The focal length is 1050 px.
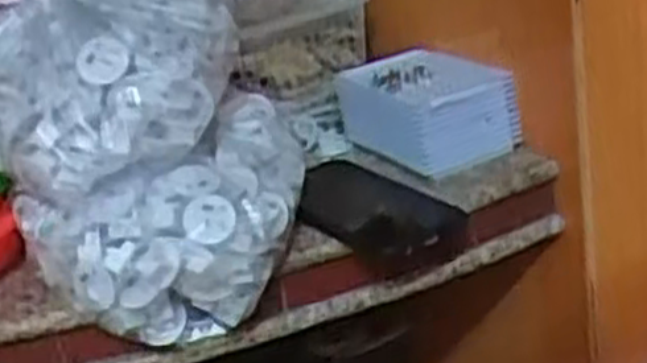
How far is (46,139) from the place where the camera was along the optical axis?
2.173 ft

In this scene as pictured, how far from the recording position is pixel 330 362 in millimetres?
1099

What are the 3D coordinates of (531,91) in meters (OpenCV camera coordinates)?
(0.165, -0.071, 0.824)

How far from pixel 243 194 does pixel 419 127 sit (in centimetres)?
18.2

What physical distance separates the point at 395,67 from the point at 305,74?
0.275ft

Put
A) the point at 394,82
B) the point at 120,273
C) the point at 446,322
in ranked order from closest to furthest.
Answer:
the point at 120,273, the point at 394,82, the point at 446,322

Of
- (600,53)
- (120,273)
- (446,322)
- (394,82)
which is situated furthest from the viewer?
(446,322)

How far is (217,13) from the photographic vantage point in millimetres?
730

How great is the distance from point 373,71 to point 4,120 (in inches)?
12.85

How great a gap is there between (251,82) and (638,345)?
409 mm

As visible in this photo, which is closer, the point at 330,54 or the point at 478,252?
the point at 478,252

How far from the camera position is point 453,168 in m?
0.867

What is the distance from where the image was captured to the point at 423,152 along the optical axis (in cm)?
83.0

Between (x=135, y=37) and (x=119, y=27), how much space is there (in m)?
0.014

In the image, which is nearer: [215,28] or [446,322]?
[215,28]

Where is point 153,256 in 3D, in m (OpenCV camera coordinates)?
(-0.106, 0.047, 0.661)

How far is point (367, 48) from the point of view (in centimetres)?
101.4

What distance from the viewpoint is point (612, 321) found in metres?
0.892

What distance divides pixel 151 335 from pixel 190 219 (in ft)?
0.278

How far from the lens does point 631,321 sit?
90.0 cm

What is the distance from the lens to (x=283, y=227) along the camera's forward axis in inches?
28.07

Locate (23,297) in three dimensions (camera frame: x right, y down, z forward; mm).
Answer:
(-201, 78, 715)

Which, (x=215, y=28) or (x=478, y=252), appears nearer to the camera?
(x=215, y=28)
